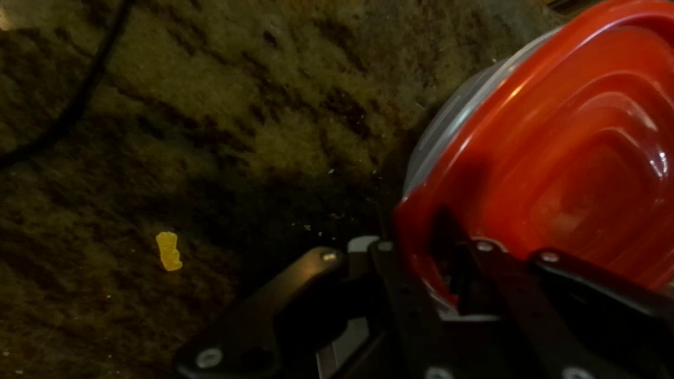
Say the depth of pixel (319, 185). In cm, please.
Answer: The camera is 26.8 cm from pixel (319, 185).
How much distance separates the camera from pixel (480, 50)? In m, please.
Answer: It's about 0.241 m away.
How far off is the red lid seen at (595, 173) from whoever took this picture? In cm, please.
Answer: 19.6 cm or so.
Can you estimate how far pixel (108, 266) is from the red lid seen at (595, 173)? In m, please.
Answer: Looks like 0.309 m.
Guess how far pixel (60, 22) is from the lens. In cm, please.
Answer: Approximately 20.4 cm.
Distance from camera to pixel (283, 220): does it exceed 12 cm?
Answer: Yes.
